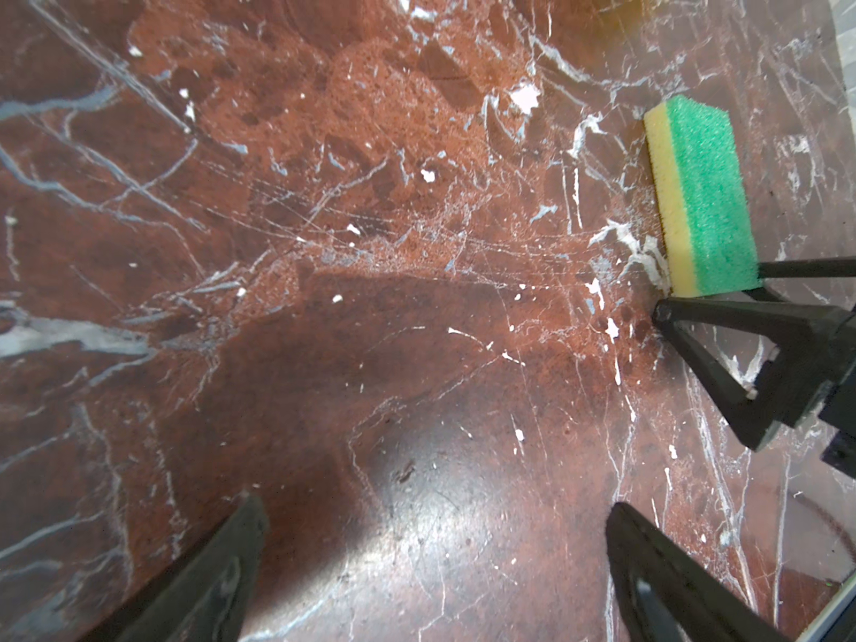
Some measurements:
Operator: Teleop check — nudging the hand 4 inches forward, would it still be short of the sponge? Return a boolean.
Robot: true
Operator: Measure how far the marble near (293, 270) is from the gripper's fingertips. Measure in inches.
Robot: around 3.4 inches
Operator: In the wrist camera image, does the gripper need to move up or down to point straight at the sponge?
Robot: up
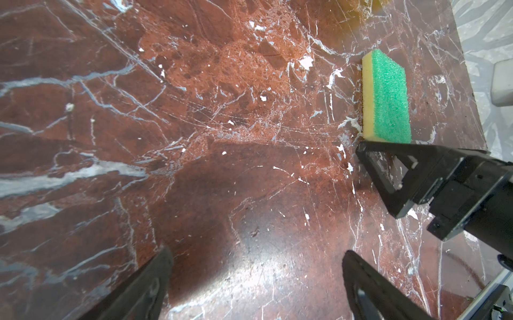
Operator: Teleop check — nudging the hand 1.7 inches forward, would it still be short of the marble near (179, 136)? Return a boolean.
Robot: true
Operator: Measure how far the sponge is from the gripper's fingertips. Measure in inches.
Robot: around 10.0 inches
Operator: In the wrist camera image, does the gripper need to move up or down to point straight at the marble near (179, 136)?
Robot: up
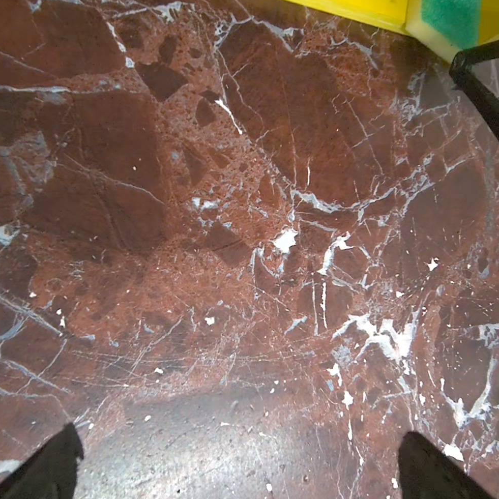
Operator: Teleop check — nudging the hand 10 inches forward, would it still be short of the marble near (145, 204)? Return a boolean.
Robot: false
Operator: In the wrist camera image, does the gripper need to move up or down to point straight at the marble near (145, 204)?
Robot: up
